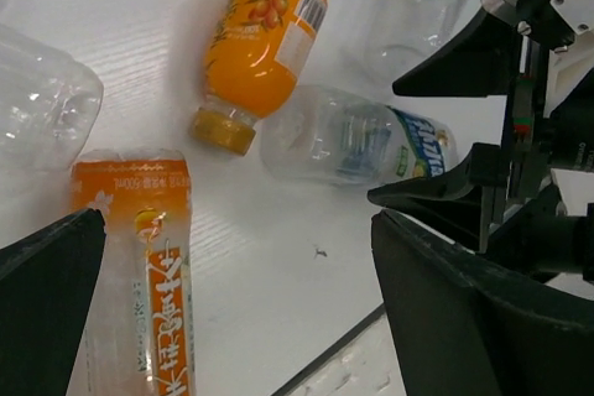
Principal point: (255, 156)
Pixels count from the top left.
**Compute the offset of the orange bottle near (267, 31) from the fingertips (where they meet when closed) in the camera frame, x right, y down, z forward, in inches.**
(0.5, -3.6, 5.5)

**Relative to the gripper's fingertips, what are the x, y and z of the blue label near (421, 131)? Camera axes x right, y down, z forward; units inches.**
(5.2, -1.4, 8.6)

